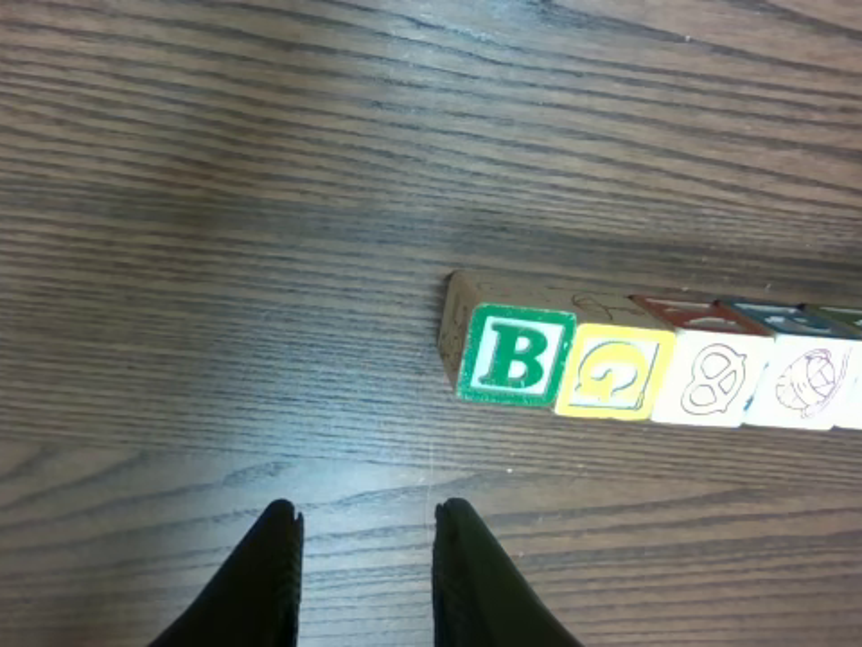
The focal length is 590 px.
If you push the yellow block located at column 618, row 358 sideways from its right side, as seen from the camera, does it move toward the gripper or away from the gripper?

toward the gripper

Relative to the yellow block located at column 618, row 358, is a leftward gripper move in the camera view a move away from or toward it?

away from

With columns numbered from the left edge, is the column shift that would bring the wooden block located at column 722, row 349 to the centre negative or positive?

negative

